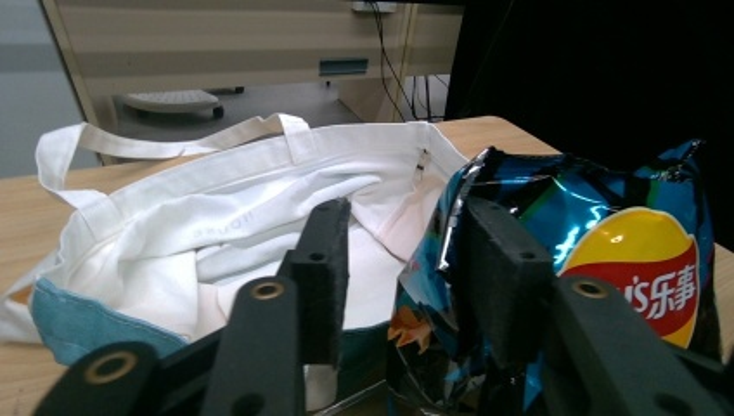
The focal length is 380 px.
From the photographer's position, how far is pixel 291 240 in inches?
13.26

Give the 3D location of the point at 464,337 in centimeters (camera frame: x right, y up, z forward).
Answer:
(2.6, -3.4, 9.9)

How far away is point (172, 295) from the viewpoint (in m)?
0.27

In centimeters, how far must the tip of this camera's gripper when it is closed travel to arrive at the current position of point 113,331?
12.9

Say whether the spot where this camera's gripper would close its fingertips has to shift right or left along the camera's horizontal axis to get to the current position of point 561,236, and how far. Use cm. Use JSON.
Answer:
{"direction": "right", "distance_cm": 4.6}

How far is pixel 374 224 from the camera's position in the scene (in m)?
0.36

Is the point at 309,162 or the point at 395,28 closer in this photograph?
the point at 309,162

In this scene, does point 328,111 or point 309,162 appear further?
point 328,111

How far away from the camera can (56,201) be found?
36.9 centimetres

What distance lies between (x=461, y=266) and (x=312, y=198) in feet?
0.87

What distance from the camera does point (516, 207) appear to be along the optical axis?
110 mm

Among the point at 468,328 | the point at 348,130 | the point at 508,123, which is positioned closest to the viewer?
the point at 468,328

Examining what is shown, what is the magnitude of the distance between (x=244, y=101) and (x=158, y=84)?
30.16 inches

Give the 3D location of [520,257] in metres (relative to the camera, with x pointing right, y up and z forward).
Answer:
(0.030, -0.010, 0.074)

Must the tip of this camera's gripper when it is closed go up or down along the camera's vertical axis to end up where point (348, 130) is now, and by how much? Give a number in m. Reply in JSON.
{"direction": "up", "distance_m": 0.079}

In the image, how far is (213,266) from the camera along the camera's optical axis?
305mm

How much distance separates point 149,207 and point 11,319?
107 millimetres

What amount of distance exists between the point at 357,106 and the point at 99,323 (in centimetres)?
190.8

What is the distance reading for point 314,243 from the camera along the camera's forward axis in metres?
0.08

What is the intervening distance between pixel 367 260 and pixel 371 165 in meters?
0.09

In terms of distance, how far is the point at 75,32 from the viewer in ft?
3.54

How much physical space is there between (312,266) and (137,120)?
6.554ft

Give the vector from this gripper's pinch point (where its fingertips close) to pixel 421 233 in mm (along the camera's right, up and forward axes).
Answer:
(42, -16, 247)

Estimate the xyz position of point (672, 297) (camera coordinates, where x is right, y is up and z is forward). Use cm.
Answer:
(9.4, -2.7, 11.5)

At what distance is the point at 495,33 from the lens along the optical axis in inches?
52.45

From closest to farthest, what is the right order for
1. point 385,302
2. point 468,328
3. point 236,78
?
point 468,328 < point 385,302 < point 236,78

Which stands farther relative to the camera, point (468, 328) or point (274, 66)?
point (274, 66)
